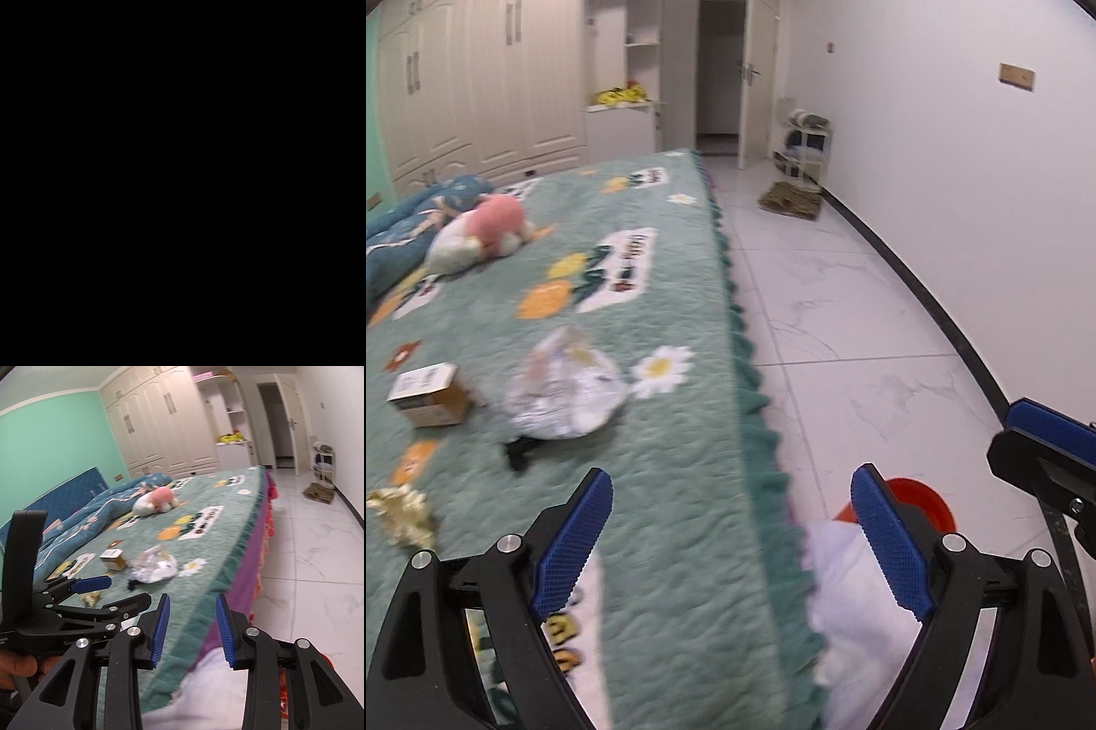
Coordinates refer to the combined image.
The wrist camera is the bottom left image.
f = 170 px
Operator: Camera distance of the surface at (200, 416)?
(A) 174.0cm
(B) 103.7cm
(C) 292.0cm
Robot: A
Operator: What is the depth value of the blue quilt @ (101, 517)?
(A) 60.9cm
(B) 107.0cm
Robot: B
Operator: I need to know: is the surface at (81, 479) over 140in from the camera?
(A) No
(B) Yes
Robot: A
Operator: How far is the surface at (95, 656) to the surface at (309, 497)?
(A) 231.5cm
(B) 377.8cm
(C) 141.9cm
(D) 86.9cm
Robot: A
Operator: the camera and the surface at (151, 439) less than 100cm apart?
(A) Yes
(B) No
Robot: B
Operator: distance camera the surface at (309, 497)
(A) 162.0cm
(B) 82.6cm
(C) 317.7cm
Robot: A
